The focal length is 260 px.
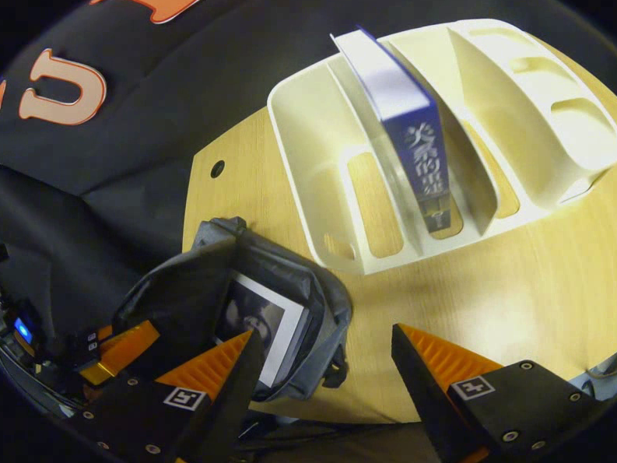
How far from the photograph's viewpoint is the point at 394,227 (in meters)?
0.32

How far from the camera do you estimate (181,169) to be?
2.466 ft

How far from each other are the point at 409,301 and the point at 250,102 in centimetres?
60.6

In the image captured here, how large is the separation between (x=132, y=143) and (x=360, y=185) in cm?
65.2

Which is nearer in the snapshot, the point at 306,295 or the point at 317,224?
the point at 317,224

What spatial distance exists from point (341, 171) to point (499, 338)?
352mm

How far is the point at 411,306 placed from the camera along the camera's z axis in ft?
0.91

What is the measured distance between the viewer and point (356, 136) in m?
0.35

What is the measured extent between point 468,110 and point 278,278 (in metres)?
0.42

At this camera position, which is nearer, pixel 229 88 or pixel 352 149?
pixel 352 149

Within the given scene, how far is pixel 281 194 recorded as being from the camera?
459mm

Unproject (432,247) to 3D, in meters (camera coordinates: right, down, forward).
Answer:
(0.153, 0.023, 0.281)

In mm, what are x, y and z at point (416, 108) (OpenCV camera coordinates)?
(49, -64, 93)

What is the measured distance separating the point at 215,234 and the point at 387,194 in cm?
33.7

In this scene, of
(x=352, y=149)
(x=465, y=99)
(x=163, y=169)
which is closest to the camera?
(x=465, y=99)

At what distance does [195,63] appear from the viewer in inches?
14.30

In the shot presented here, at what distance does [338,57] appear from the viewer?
0.21 m

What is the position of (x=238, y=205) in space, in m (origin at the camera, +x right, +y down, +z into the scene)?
(-0.152, -0.063, 0.524)

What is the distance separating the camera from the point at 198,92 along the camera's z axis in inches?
17.91

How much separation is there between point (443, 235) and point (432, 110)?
8.91 inches

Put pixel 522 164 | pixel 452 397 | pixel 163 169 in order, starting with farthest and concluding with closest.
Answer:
pixel 163 169 > pixel 522 164 > pixel 452 397

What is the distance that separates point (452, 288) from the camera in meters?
0.26

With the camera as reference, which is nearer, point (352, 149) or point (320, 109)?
point (320, 109)
